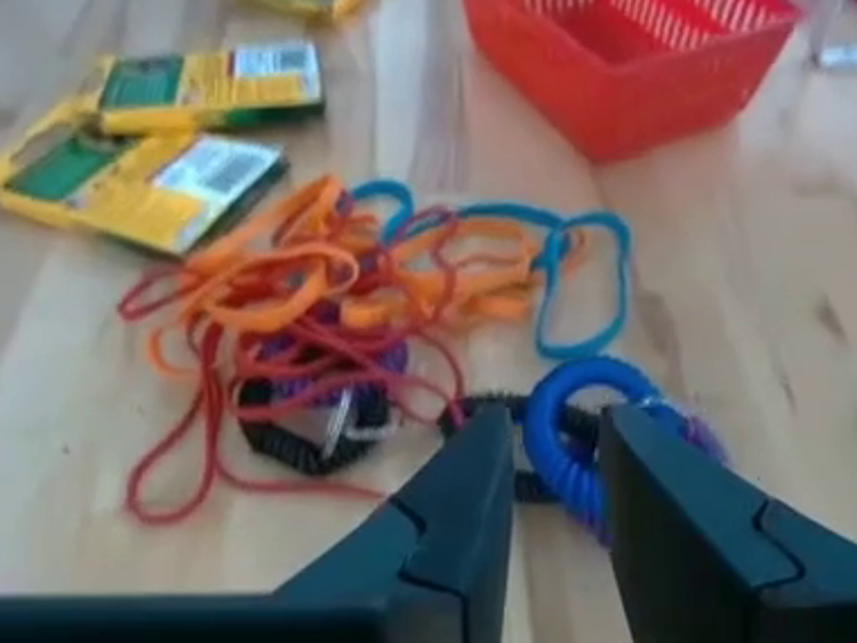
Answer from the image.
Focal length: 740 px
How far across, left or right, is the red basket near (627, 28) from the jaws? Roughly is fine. 6 centimetres to the right.
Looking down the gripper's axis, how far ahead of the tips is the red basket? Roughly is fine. Around 35 centimetres.
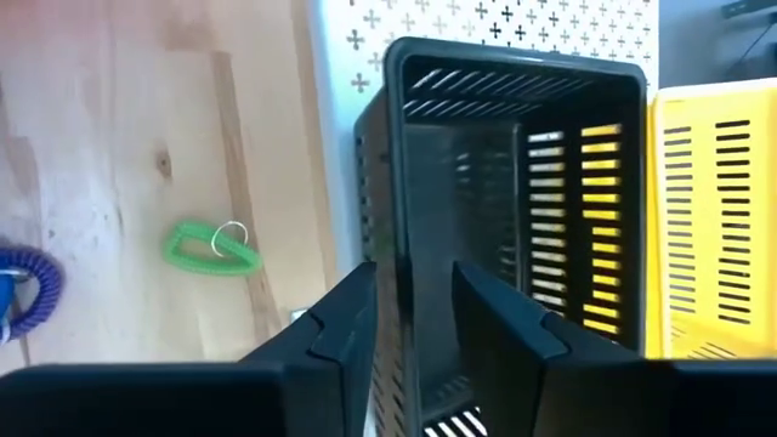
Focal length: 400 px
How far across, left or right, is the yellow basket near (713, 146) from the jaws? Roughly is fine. 17 centimetres to the right.
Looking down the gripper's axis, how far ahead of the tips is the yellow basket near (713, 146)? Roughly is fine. Around 12 centimetres.
